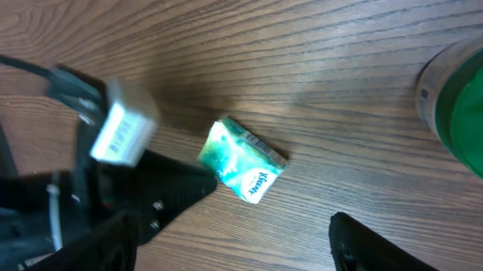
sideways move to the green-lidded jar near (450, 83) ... Right by 10 centimetres
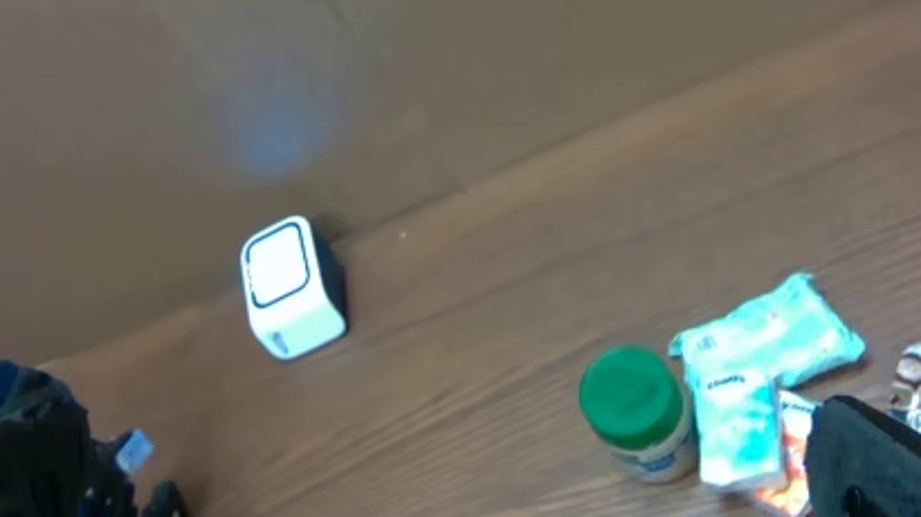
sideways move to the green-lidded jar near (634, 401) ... Right by 11 centimetres
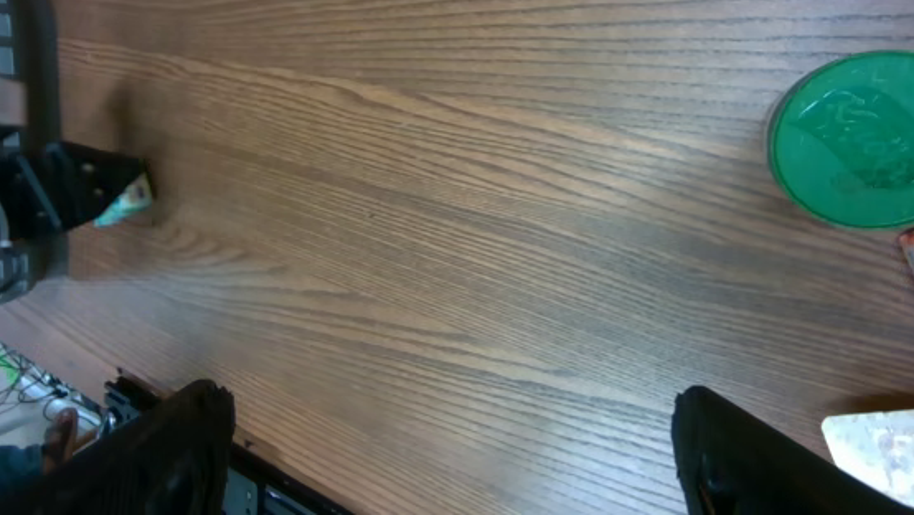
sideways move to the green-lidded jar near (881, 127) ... Right by 15 centimetres
